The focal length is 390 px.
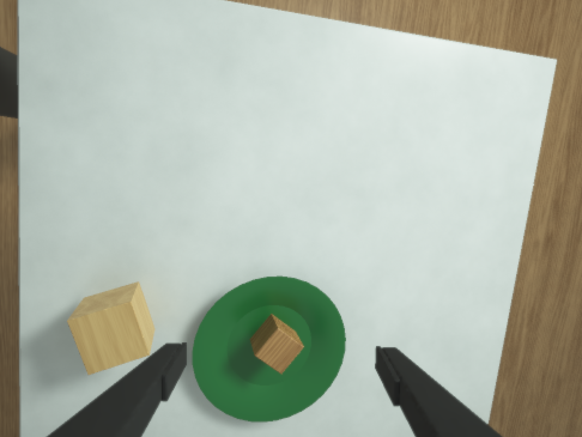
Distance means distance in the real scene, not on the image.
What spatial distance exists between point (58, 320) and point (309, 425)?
0.299 meters

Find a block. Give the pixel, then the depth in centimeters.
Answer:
[113, 328], 33.4 centimeters

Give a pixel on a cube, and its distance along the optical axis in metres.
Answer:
(276, 344), 0.389 metres

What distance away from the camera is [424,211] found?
0.448 meters

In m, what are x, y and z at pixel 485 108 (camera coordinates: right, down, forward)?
(0.218, -0.124, 0.444)

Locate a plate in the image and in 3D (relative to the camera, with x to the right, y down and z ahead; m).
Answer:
(247,375), at (-0.048, 0.171, 0.427)

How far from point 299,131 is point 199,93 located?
0.105 metres

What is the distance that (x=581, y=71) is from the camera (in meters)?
1.494

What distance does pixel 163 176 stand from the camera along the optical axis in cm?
37.3

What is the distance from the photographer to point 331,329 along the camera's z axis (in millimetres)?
432

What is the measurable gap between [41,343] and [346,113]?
379mm

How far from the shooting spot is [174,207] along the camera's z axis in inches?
14.97

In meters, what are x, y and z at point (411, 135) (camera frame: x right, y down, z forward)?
(0.130, -0.090, 0.428)

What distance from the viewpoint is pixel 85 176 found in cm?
35.6

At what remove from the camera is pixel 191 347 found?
410 mm

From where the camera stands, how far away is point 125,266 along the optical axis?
37.9 cm
